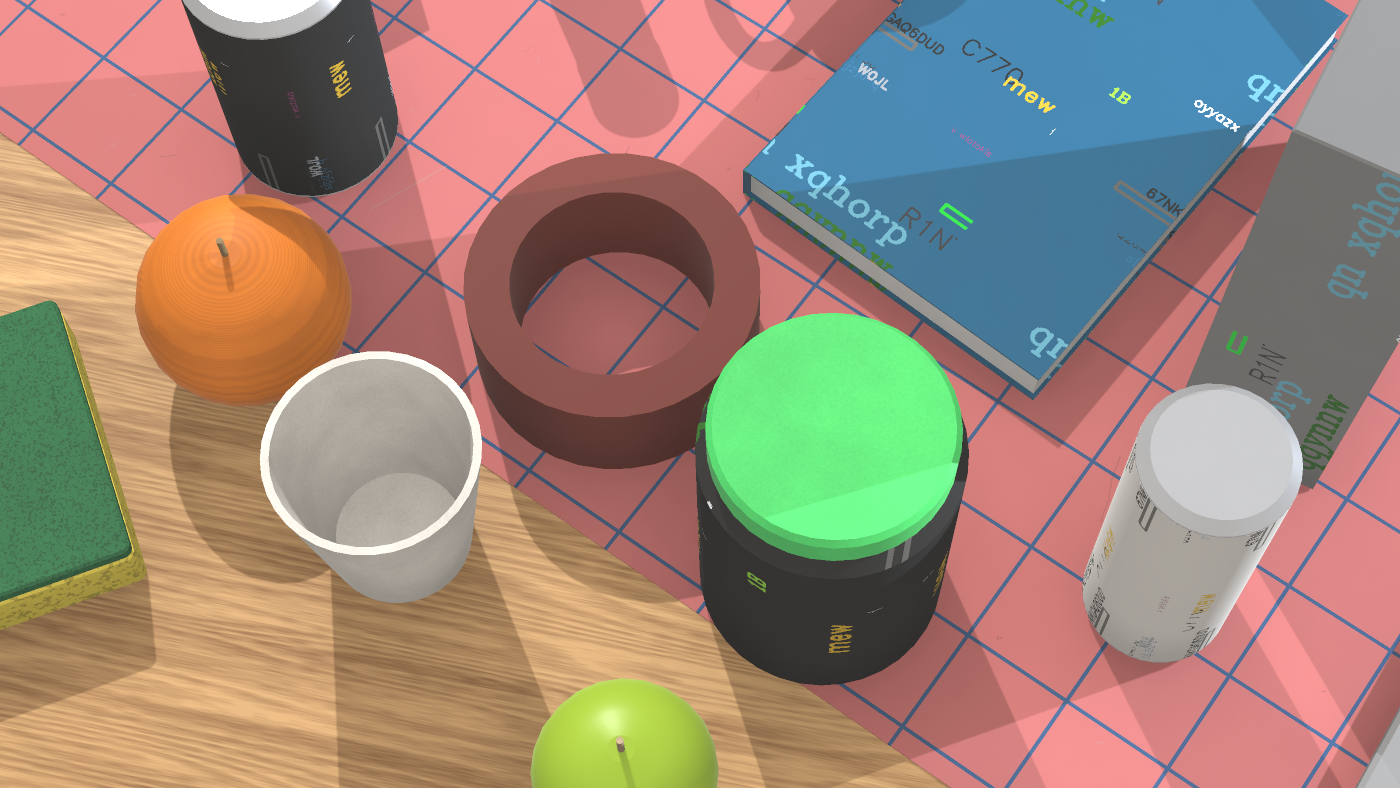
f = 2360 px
the can at (1190, 520) distance to camera - 739mm
pixel (54, 376) range from camera - 878mm
the can at (1190, 520)–the cup at (377, 471) distance - 311mm
pixel (816, 203)-the jar at (827, 496) closer to camera - The jar at (827, 496)
pixel (923, 630) ↔ pixel (816, 203) distance - 176mm
pixel (714, 371) distance from lens - 855mm
estimated depth of pixel (224, 771) - 845mm
